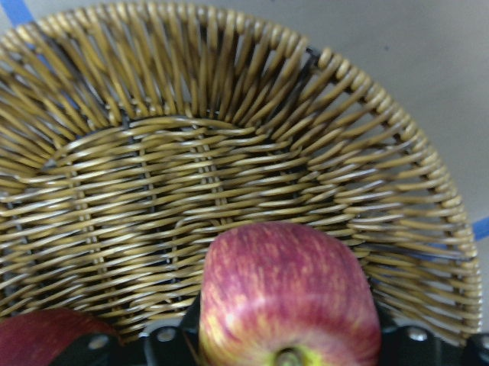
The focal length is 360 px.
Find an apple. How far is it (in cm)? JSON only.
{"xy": [287, 300], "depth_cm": 10.3}
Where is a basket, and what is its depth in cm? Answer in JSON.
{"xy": [163, 126], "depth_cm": 16.5}
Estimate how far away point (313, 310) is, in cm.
10.3
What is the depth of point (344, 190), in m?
0.171
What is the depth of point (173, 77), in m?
0.149
